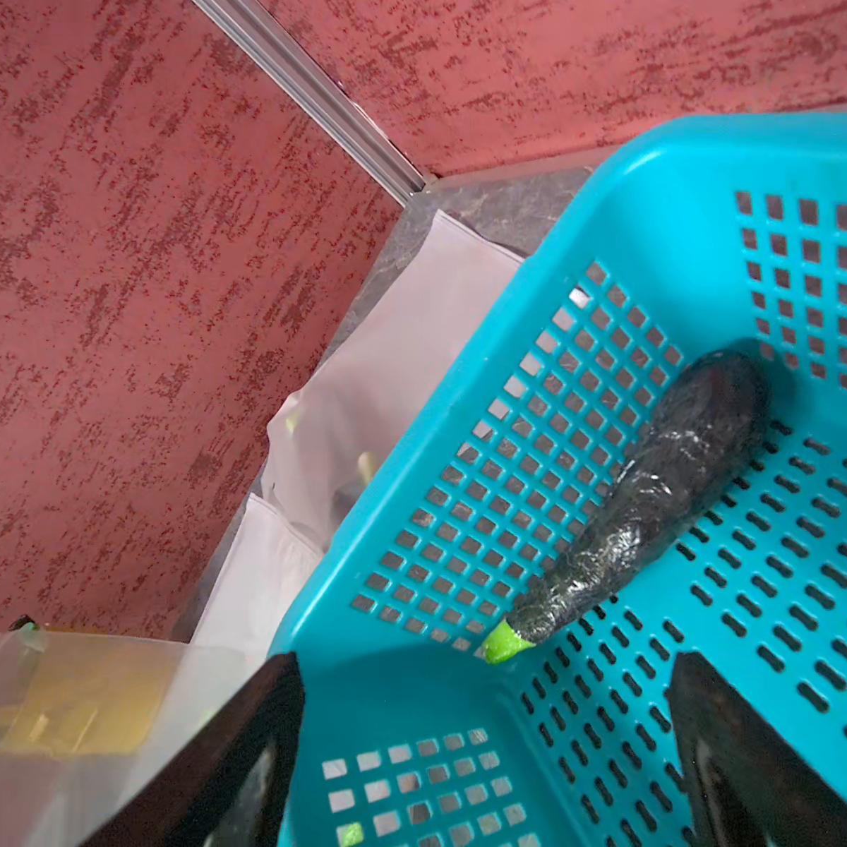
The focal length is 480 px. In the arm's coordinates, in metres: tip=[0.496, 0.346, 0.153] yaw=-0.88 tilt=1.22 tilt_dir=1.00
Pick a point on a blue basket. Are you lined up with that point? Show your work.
Blue basket: pixel (620, 183)
Where the gripper would land if it went straight down: (708, 736)
Offset right in the image ≈ 0.045 m (measured parallel to the ground, though from here the point appears left of the landing spot)
Offset up in the image ≈ 0.153 m
Image right, in the arm's axes = (cos(yaw), sin(yaw)) = (cos(-0.88), sin(-0.88)) = (0.637, -0.771)
Image up, in the arm's axes = (-sin(yaw), cos(yaw)) = (0.771, 0.637)
Move = offset right × image right + offset up × image up = 0.045 × (0.637, -0.771) + 0.153 × (0.771, 0.637) = (0.147, 0.063) m
Goal = tip + move = (0.496, 0.346) + (0.147, 0.063) = (0.643, 0.409) m
Length of the move = √(0.147² + 0.063²) = 0.160 m
Lined up (within 0.02 m)? 0.160 ≥ 0.02, so no
